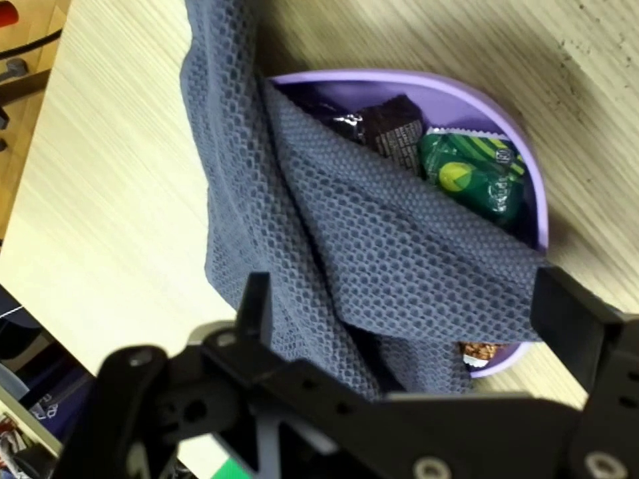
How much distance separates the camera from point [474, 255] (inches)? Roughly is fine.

8in

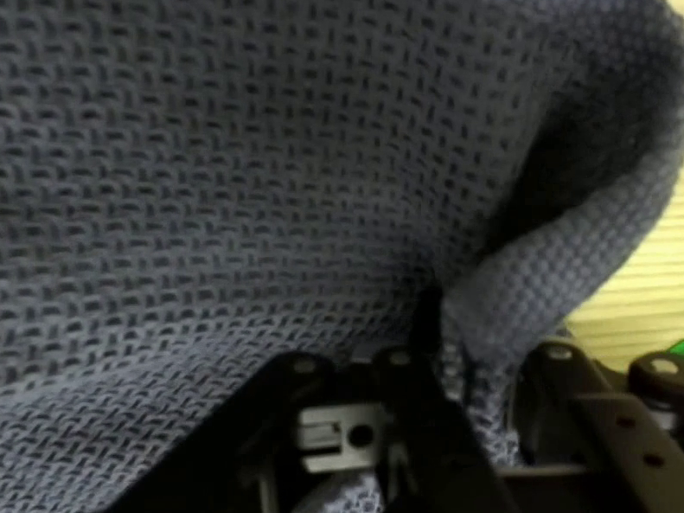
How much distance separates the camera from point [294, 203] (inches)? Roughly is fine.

6in

